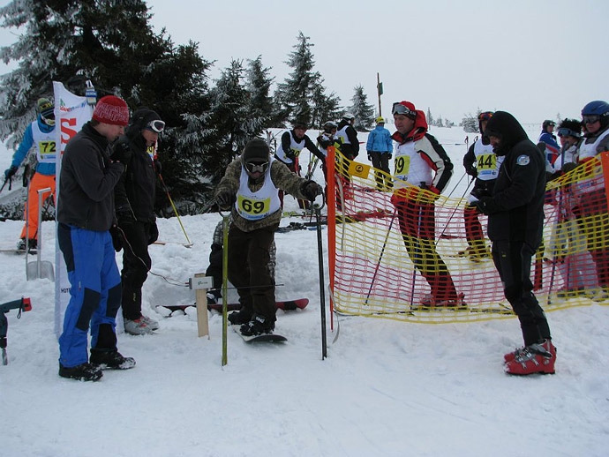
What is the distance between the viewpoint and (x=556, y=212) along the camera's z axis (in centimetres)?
489

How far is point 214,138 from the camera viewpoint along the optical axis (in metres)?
13.3

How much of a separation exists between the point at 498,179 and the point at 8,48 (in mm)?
15016

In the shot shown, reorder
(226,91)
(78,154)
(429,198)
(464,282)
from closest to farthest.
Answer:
(78,154) < (429,198) < (464,282) < (226,91)

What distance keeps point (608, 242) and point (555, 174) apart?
1422mm

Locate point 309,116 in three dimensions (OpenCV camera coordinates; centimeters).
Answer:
(33, -757, 3139)

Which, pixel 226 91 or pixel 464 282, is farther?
pixel 226 91

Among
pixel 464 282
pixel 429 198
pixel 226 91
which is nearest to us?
pixel 429 198

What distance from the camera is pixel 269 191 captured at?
4.23 meters

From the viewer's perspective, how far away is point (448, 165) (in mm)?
4676

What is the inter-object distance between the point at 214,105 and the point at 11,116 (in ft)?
20.1

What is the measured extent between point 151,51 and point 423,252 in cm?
1165

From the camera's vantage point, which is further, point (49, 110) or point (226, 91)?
point (226, 91)

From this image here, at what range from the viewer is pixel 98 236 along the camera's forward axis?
3.36m

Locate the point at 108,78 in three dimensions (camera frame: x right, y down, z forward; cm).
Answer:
(-523, -399, 1234)

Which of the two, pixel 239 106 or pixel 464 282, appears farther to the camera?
pixel 239 106

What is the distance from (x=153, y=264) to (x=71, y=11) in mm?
10418

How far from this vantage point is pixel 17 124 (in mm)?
13812

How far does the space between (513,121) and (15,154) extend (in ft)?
21.6

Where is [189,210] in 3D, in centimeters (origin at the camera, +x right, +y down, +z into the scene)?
(-339, -53, 1362)

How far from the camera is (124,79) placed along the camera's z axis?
493 inches

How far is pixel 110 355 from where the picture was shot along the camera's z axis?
11.5ft

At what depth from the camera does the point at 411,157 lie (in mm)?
4895
